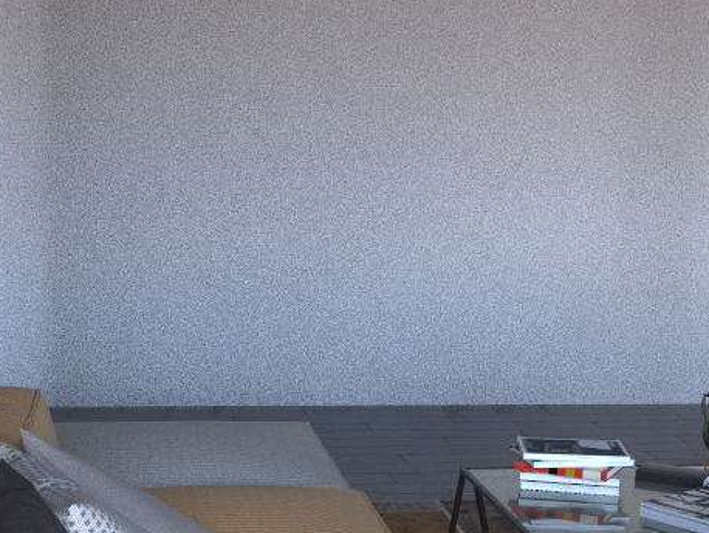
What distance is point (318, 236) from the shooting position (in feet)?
20.9

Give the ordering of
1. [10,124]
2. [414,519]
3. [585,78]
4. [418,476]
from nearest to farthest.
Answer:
1. [414,519]
2. [418,476]
3. [10,124]
4. [585,78]

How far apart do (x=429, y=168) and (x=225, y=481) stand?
310 centimetres

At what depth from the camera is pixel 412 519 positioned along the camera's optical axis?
14.8 feet

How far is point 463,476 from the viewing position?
358 centimetres

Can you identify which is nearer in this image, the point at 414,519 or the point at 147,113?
the point at 414,519

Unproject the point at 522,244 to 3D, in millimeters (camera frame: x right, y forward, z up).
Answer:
(798, 6529, 105)

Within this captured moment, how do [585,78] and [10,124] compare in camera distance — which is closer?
[10,124]

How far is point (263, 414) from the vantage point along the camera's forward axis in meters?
6.20

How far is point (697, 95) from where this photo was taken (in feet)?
21.6

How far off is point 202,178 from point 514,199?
4.79 ft

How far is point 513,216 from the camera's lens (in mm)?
6508

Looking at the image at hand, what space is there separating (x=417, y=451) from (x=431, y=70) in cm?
184

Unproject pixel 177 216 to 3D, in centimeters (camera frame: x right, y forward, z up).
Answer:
(-79, 625, 22)

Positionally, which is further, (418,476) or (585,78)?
(585,78)

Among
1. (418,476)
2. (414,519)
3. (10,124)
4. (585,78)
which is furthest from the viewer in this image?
(585,78)

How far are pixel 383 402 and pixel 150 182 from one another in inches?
58.2

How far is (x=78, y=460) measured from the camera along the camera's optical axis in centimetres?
261

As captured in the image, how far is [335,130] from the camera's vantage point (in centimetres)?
633

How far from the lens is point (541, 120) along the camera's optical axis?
648 cm

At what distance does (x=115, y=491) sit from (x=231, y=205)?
12.6 ft

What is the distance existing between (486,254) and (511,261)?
0.41 feet

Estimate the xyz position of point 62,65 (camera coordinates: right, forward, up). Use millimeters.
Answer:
(-1259, 6110, 859)
